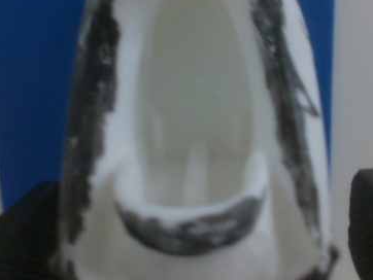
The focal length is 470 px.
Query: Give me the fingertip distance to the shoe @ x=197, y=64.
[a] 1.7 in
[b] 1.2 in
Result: a
